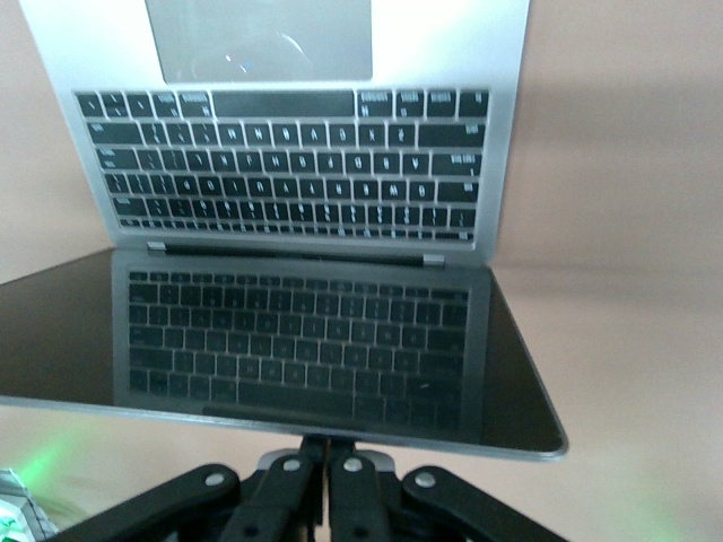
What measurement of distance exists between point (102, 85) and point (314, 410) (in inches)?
10.51

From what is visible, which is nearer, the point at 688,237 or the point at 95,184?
the point at 688,237

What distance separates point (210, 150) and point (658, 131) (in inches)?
11.22

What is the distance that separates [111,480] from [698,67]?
72.5cm

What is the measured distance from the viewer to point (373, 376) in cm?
18.9

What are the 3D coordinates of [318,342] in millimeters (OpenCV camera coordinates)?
(-23, 35, 217)

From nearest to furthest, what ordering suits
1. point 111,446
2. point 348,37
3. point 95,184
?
1. point 348,37
2. point 95,184
3. point 111,446

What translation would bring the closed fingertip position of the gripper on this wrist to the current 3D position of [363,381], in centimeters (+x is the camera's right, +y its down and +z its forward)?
(1.0, -1.4, 2.2)

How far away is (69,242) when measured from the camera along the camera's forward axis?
1.205 feet

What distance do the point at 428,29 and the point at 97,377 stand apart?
237 mm

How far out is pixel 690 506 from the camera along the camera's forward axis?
424 mm

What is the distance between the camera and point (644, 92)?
9.86 inches

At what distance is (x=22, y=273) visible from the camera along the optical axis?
39.4 cm

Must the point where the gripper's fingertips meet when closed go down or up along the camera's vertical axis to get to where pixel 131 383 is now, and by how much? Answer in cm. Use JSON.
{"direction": "up", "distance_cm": 1.8}

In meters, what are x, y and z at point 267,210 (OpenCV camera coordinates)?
(-0.070, -0.045, 0.317)

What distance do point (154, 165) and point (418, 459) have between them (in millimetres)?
363

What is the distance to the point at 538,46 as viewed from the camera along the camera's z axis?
247mm

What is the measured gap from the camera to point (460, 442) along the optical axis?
0.480 ft

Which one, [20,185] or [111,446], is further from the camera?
[111,446]

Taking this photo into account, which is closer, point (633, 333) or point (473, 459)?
point (633, 333)

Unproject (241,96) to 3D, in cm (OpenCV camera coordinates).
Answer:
(-7.8, -11.2, 27.7)

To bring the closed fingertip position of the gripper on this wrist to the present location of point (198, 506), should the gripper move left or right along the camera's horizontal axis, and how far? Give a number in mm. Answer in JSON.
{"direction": "left", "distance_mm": 28}

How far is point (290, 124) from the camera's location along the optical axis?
11.10 inches

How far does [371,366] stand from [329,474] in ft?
0.265

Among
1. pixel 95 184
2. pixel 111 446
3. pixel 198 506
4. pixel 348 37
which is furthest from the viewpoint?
pixel 111 446

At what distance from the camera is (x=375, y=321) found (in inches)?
9.58

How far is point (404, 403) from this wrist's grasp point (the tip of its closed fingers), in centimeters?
2.8
